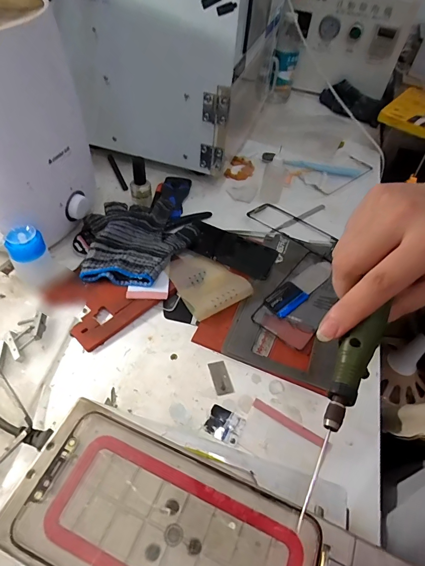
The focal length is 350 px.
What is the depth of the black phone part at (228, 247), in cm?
50.3
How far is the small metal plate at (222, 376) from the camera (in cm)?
38.5
